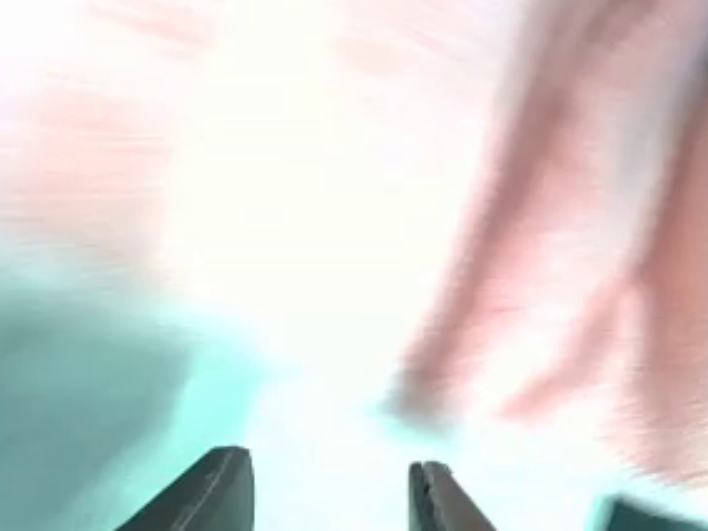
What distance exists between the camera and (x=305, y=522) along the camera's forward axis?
204mm

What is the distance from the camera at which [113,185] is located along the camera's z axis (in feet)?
0.48

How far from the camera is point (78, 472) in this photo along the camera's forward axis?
0.497 feet

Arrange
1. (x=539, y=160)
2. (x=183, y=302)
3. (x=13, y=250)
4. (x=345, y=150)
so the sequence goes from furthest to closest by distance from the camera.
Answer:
(x=539, y=160) → (x=345, y=150) → (x=183, y=302) → (x=13, y=250)

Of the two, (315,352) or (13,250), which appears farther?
(315,352)

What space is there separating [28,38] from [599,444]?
17.3 cm

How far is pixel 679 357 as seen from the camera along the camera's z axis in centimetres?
25.8

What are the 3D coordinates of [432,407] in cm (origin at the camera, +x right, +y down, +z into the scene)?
(1.9, 3.5, 23.6)

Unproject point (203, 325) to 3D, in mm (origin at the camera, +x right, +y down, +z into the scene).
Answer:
(-26, 10, 168)

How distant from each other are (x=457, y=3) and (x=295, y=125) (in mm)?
55

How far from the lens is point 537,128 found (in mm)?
244

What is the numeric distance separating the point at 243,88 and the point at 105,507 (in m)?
0.07

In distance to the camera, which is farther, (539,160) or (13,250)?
(539,160)

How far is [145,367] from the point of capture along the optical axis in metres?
0.16

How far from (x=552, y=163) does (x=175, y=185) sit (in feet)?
0.39

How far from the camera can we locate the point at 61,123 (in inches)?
5.44

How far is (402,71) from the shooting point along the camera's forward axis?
20.2 cm

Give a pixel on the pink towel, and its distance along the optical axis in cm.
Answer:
[664, 255], 26.8 cm
